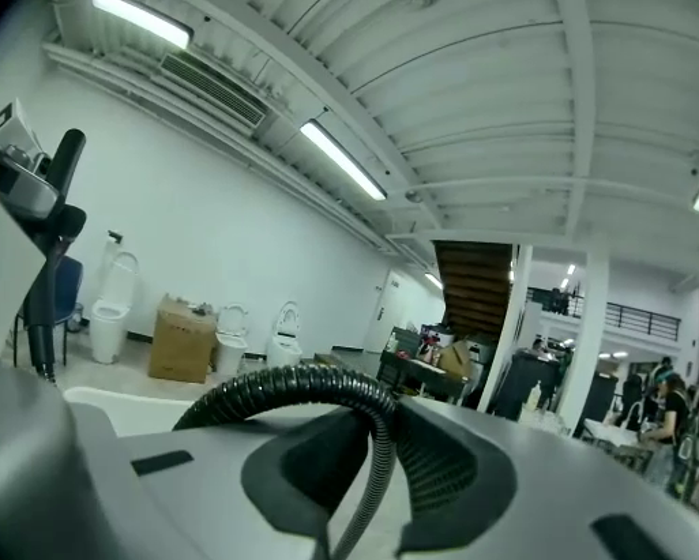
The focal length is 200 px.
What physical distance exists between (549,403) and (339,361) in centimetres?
312.9

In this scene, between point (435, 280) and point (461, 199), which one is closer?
point (461, 199)

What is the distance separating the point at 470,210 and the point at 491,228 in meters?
0.427

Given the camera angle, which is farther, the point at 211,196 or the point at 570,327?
the point at 570,327

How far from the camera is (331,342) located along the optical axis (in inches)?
147.30

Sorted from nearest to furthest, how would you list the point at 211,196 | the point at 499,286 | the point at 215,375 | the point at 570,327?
the point at 215,375 → the point at 211,196 → the point at 499,286 → the point at 570,327

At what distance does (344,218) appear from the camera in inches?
124.16

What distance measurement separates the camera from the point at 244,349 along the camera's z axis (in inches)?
88.53

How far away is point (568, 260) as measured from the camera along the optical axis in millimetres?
3637

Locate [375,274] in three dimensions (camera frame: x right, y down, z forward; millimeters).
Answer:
(537, -118, 4275)

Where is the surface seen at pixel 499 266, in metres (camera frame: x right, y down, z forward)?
(2.235, -0.250, 2.597)

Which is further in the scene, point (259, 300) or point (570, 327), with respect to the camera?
point (570, 327)

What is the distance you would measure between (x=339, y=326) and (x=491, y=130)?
3.579 meters

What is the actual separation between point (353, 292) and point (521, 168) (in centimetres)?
322.7

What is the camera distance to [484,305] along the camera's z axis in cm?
322.1

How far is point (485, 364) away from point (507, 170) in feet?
8.352

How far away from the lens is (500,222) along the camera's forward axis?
7.098 feet

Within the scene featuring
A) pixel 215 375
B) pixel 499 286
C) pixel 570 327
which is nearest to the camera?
pixel 215 375

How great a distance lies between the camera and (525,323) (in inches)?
96.70

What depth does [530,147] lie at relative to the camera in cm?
111.8

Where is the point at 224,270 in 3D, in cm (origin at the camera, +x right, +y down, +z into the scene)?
(-160.4, -14.2, 249.7)

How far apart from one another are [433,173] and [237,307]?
2.769 m

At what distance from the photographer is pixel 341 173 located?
2684mm
